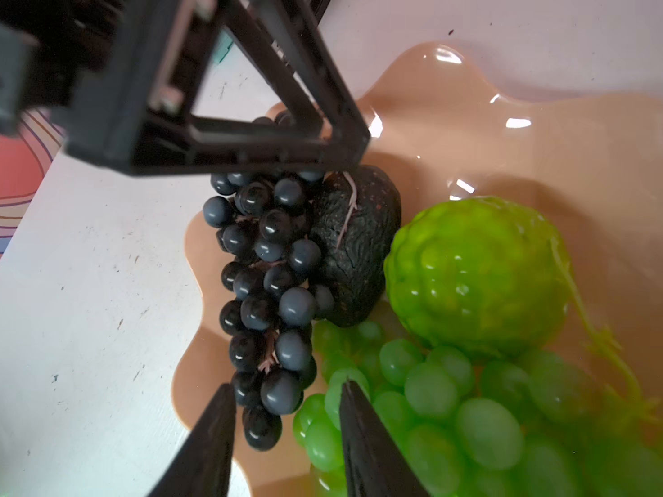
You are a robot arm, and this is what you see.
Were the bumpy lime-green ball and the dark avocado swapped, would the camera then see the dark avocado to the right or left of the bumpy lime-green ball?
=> right
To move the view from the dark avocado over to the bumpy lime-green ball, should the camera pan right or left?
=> right
